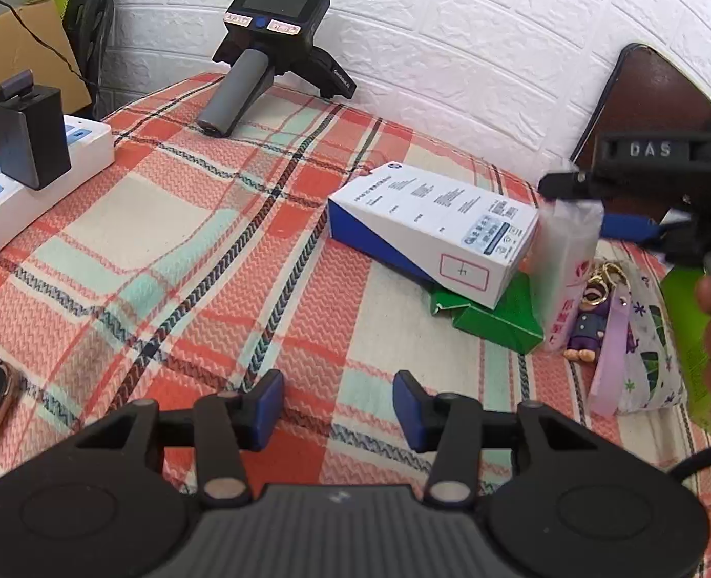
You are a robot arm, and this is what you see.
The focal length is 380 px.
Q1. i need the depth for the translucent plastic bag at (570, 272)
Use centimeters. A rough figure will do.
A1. 19

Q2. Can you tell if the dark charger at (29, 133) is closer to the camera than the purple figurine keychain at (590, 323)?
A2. Yes

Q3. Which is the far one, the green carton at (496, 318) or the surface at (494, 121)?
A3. surface at (494, 121)

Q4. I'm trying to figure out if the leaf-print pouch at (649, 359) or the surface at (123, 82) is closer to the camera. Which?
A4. leaf-print pouch at (649, 359)

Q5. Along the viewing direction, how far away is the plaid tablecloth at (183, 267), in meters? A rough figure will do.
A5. 0.19

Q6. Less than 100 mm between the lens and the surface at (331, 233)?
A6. No

